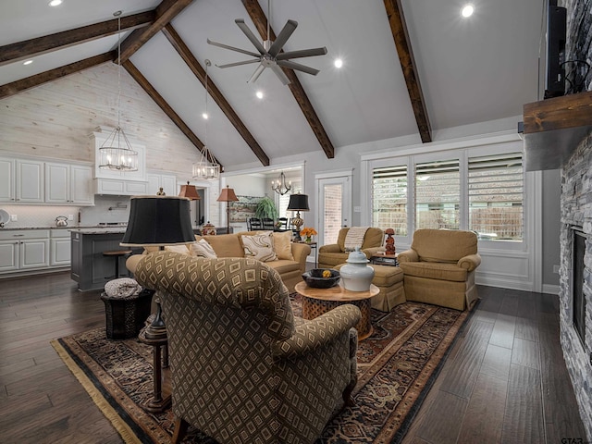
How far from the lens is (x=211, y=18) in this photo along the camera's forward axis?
5.07 m

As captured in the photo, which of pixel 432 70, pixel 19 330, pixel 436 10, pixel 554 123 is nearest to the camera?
pixel 554 123

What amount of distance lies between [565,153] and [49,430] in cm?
360

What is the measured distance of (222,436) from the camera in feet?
4.04

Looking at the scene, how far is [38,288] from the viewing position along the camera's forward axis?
4539 millimetres

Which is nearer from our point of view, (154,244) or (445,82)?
(154,244)

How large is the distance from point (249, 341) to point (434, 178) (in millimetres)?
5164

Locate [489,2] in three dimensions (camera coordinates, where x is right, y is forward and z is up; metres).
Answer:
(2.33, 3.48, 2.64)

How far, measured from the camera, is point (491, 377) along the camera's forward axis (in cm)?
204

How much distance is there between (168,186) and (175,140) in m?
1.41

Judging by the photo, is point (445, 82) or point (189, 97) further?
point (189, 97)

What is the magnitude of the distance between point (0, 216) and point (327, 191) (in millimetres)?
6381

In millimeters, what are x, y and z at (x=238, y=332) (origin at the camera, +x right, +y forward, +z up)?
(-224, 1124, -429)

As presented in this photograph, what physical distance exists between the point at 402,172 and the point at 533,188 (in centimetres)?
203

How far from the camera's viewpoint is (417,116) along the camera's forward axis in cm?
490

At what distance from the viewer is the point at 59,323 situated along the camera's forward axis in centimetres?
305

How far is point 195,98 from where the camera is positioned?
7113 mm

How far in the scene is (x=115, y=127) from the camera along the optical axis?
704 centimetres

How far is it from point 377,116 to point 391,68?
3.29 feet

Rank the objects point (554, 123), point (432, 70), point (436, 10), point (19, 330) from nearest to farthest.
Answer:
point (554, 123) < point (19, 330) < point (436, 10) < point (432, 70)

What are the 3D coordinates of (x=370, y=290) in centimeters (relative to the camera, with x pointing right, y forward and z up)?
(70, 273, -65)

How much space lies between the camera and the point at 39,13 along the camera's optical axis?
354cm

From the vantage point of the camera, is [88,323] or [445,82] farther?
[445,82]
